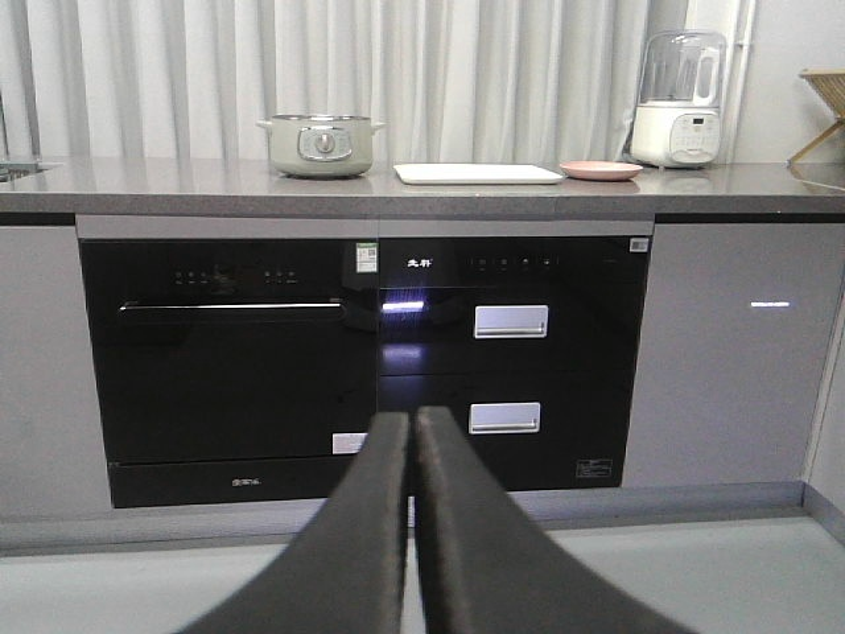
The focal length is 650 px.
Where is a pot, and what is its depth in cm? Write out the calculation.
Position in the image: (314, 145)
Edge pixels: (270, 146), (371, 146)
Apparent size = 371 - 270 = 101 px
Real size ≈ 23.5 cm
Depth = focal length * real size / apparent size = 650 * 23.5 / 101 = 151.2 cm
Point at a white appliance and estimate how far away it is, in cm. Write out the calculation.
Position in the image: (676, 122)
Edge pixels: (674, 167), (681, 31)
Apparent size = sqrt((681 - 674)^2 + (167 - 31)^2) = 136 px
Real size ≈ 36.5 cm
Depth = focal length * real size / apparent size = 650 * 36.5 / 136 = 174.4 cm
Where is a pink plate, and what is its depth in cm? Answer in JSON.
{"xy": [600, 172], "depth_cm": 164.7}
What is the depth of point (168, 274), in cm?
131.8
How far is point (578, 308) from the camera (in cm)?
144.9
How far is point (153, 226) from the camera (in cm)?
128.3
